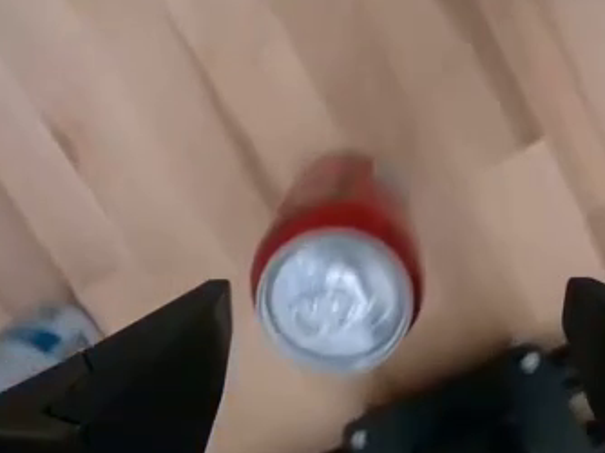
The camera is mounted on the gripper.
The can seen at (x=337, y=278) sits 3.6 in from the gripper's fingertips.
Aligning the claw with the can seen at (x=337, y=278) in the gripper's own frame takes 0.6 in left and 1.6 in down.
